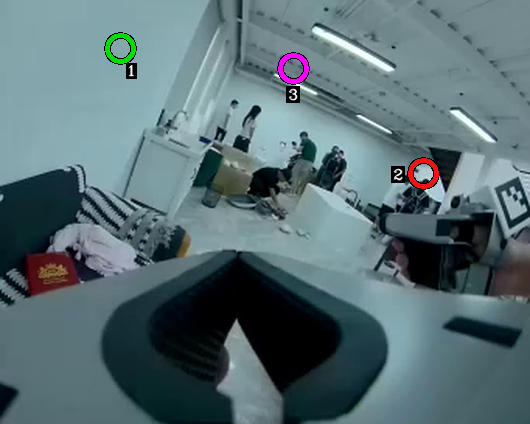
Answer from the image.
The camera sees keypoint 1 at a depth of 0.8 metres.
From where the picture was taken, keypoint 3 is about 4.4 metres away.
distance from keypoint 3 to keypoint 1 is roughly 4.5 metres
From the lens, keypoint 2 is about 5.4 metres away.
